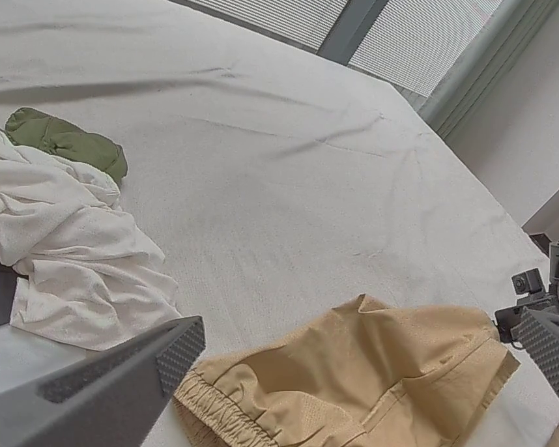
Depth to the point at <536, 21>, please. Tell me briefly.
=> 138.0 cm, roughly.
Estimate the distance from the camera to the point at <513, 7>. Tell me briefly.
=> 128.8 cm or so.
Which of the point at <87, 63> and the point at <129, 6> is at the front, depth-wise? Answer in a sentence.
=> The point at <87, 63> is closer to the camera.
